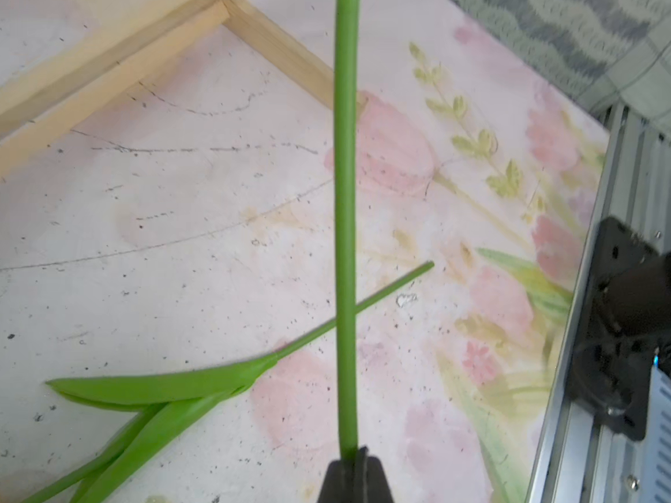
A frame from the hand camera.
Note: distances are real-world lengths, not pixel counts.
[request] How much distance lies between the spot at (293, 192) and the spot at (546, 161), point to point?
[reply] 283 mm.
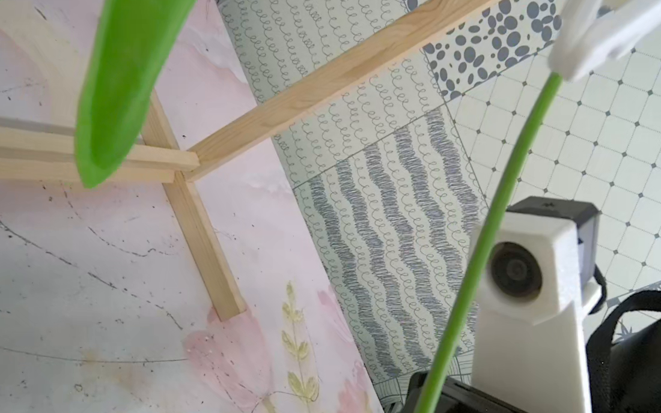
[request] How much distance lies between the spot at (174, 292) and the spot at (91, 352), point to point?
[reply] 86 mm.
